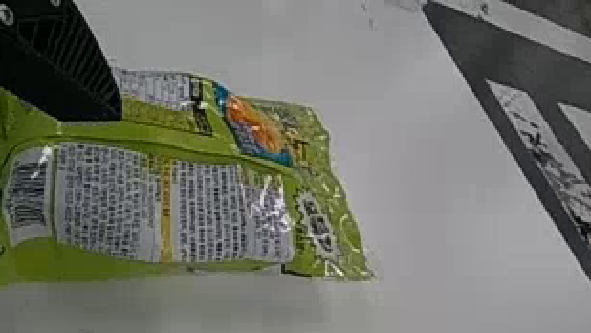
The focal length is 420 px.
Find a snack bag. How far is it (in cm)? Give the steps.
Position in the image: (194, 186)
Edges: (145, 72), (151, 275)
Size in pixels = sqrt((151 - 145)^2 + (275 - 72)^2) = 203 px
True size ≈ 12.5 cm
Depth = focal length * true size / size in pixels = 420 * 12.5 / 203 = 25.9 cm
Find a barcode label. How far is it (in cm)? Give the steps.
Position in the image: (25, 199)
Edges: (27, 238), (29, 150)
Size in pixels = sqrt((29 - 27)^2 + (238 - 150)^2) = 88 px
True size ≈ 4.3 cm
Depth = focal length * true size / size in pixels = 420 * 4.3 / 88 = 20.5 cm
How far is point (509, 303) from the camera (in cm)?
37.0
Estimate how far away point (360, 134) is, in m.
0.415
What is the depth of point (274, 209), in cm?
25.3
